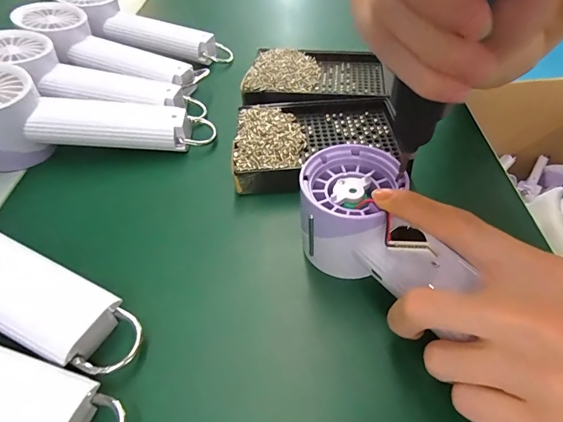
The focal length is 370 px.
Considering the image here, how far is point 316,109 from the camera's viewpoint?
33.2 centimetres

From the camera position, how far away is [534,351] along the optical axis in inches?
5.04

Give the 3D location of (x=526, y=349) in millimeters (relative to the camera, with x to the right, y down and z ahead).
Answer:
(91, 51, 130)

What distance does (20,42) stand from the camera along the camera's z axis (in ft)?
1.156

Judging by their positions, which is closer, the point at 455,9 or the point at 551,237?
the point at 455,9

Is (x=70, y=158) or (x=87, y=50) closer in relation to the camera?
(x=70, y=158)

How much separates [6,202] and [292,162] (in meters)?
0.224

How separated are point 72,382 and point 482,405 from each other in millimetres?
183

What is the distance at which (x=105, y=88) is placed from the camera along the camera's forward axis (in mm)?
346

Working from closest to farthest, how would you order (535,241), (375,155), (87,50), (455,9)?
1. (455,9)
2. (375,155)
3. (535,241)
4. (87,50)

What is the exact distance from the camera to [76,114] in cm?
31.4

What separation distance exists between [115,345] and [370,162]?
7.20 inches

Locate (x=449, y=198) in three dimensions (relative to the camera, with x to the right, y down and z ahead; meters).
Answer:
(0.147, -0.011, 0.314)

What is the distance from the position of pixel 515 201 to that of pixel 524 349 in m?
0.188

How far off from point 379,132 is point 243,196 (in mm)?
126

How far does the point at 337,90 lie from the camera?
36.1 centimetres

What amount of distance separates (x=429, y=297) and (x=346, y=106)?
8.66 inches

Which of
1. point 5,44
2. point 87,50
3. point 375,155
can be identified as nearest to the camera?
point 375,155

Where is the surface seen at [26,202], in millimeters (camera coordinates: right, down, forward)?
(-203, -7, 322)

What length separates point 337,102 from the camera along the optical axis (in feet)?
1.094

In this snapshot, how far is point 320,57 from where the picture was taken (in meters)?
0.399

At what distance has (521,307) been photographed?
0.135 meters

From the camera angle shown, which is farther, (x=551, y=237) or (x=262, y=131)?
(x=551, y=237)
